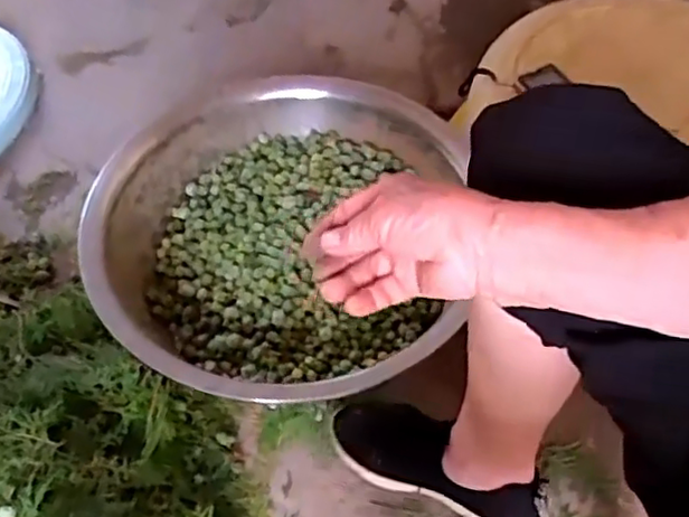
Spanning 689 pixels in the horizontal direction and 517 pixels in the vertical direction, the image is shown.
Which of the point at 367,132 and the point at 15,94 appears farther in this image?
the point at 15,94

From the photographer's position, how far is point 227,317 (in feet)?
2.776

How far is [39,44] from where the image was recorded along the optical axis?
4.006 feet

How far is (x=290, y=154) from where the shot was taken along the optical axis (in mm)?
969

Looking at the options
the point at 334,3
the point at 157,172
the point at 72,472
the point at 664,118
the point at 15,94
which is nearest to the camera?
the point at 72,472

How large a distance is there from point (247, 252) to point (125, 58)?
56.3 cm

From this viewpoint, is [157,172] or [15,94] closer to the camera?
[157,172]

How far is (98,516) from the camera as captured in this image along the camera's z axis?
654 mm

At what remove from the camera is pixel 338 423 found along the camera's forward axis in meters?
0.834

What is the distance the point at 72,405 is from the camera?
739 mm

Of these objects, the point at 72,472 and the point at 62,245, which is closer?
the point at 72,472

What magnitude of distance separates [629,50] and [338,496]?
2.014 ft

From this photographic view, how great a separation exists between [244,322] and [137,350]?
0.527ft

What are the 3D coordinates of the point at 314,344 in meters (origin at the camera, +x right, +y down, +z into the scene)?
(-0.034, 0.098, 0.822)

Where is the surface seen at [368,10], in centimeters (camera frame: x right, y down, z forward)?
(4.2, -43.4, 125.5)

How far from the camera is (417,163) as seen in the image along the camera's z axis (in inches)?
36.89

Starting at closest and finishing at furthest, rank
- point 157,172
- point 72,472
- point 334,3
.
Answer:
point 72,472
point 157,172
point 334,3

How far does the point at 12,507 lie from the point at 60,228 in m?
0.503

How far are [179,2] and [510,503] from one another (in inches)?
39.31

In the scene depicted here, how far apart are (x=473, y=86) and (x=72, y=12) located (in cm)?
74.7

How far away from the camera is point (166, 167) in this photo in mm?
922

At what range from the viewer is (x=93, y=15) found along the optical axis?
48.44 inches

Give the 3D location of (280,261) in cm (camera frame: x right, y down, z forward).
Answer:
(-7.7, 0.3, 85.3)
